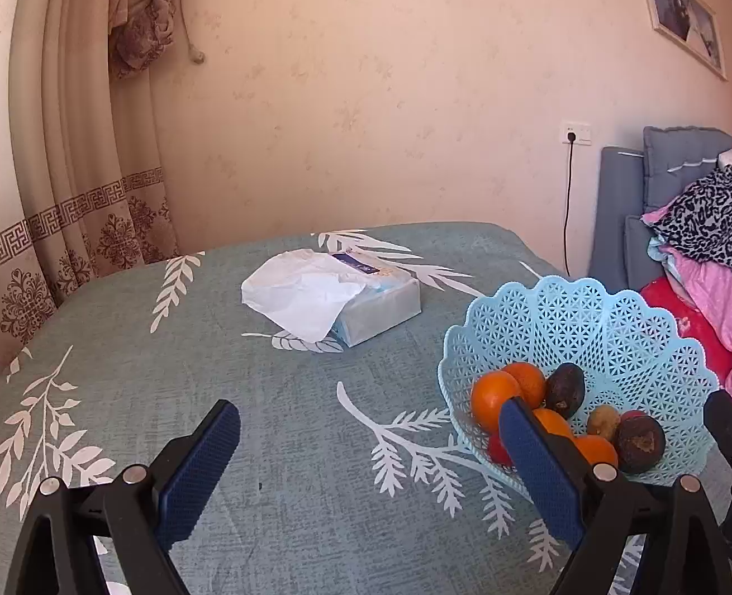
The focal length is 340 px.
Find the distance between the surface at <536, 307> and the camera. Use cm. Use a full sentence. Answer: Measured from the camera, the surface at <536, 307> is 27.8 cm away.
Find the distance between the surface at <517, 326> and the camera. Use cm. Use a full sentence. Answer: Measured from the camera, the surface at <517, 326> is 27.6 cm away.
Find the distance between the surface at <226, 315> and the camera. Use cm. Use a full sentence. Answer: Measured from the camera, the surface at <226, 315> is 37.5 cm away.
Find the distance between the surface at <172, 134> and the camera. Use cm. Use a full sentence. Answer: Measured from the camera, the surface at <172, 134> is 89.3 cm away.
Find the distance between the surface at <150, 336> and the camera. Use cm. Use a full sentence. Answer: Measured from the camera, the surface at <150, 336> is 34.7 cm away.
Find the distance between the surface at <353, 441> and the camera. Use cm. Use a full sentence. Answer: Measured from the camera, the surface at <353, 441> is 22.6 cm away.
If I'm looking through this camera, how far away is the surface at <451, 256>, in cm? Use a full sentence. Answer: Relative to the camera, the surface at <451, 256> sits at a depth of 46.0 cm.
